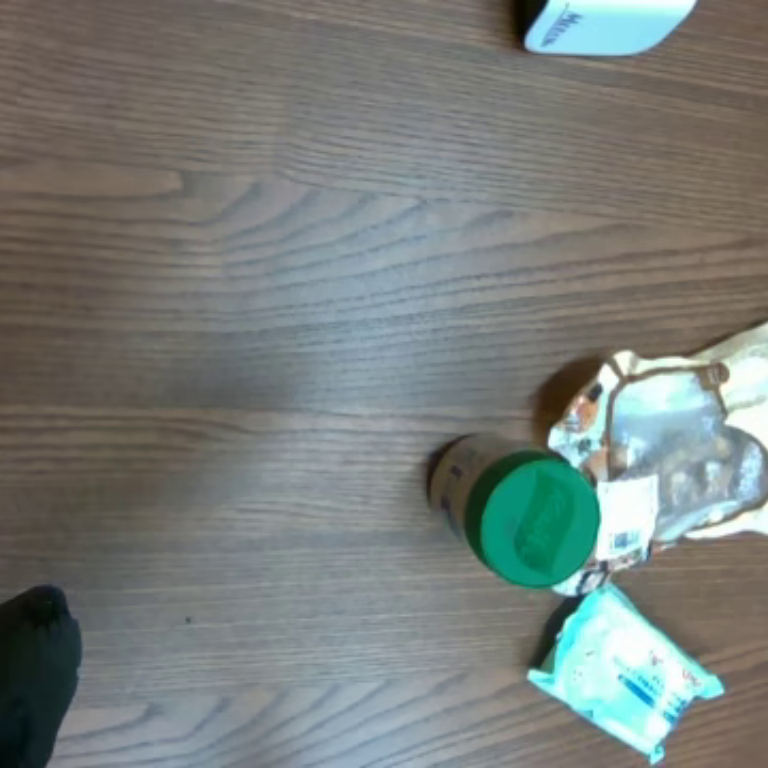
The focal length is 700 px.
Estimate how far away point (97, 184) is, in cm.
34.5
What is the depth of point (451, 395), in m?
0.409
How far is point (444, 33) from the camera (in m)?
0.391
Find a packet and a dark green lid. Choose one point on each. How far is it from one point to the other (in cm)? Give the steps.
Packet: pixel (619, 673), depth: about 43.5 cm
Dark green lid: pixel (534, 515), depth: about 33.8 cm
Offset in the image plane: about 13.6 cm
Depth offset = 43.5 - 33.8 = 9.7 cm
Straight-line distance = sqrt(offset in the image plane^2 + depth offset^2) = sqrt(13.6^2 + 9.7^2) = 16.7 cm
